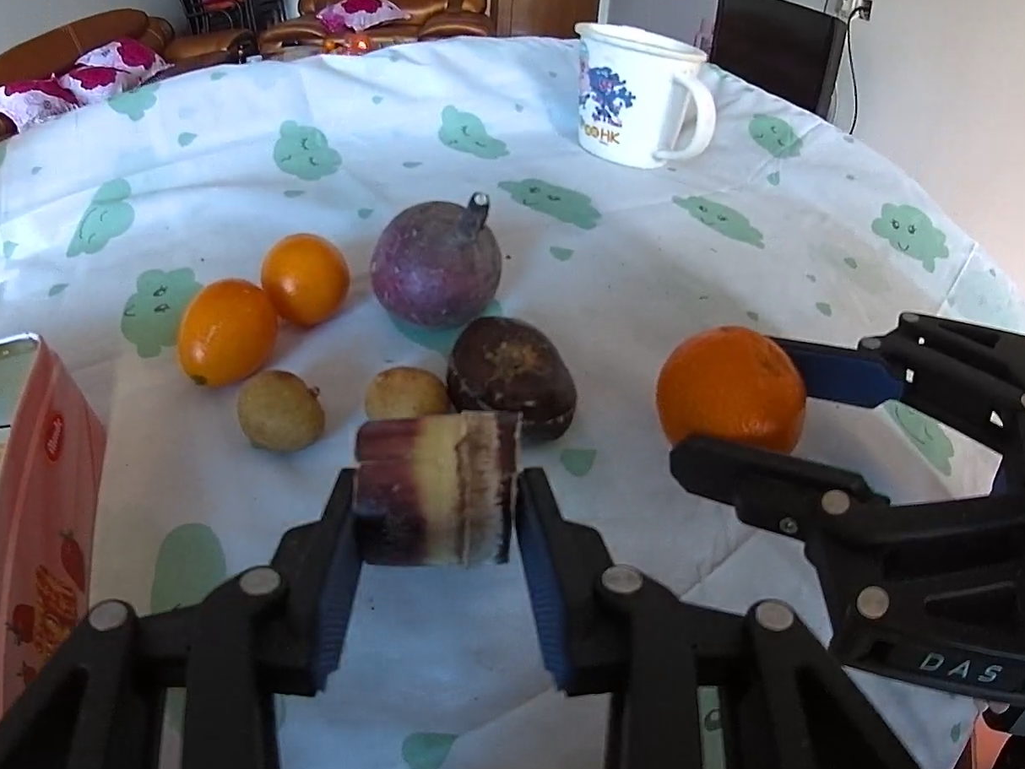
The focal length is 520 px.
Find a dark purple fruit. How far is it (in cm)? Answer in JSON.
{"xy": [435, 261], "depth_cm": 18.0}
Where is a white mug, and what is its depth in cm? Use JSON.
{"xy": [636, 78], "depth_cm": 29.6}
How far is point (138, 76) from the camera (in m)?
2.076
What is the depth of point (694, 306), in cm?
22.4
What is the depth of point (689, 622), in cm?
7.0
